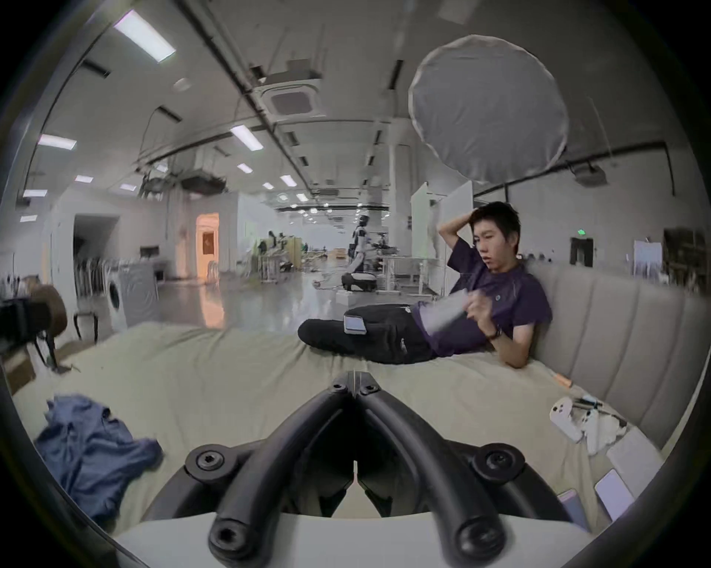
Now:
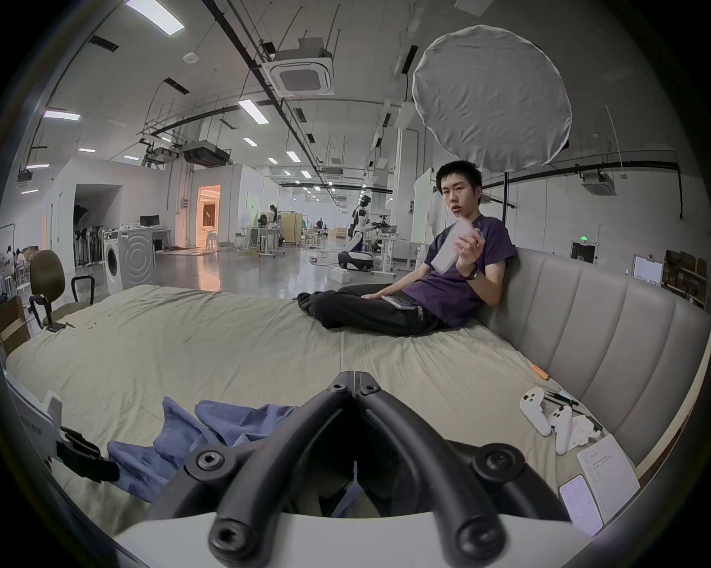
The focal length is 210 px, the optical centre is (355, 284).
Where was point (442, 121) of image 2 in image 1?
[441, 137]
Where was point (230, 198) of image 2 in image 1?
[228, 226]
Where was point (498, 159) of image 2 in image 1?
[499, 171]
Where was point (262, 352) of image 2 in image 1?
[287, 396]
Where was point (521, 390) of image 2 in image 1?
[549, 401]
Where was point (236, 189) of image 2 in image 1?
[234, 216]
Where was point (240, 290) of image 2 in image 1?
[244, 320]
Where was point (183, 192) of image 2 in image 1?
[182, 221]
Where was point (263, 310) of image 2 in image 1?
[279, 348]
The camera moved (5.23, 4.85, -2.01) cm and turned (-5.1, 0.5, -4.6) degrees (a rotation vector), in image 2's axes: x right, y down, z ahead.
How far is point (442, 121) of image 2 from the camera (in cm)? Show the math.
Match in image 1: (441, 137)
Lens distortion: too large to triangulate
Depth by eye ≈ 85.3 cm
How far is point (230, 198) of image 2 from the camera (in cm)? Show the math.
Match in image 1: (228, 226)
Lens distortion: too large to triangulate
Depth by eye ≈ 553.0 cm
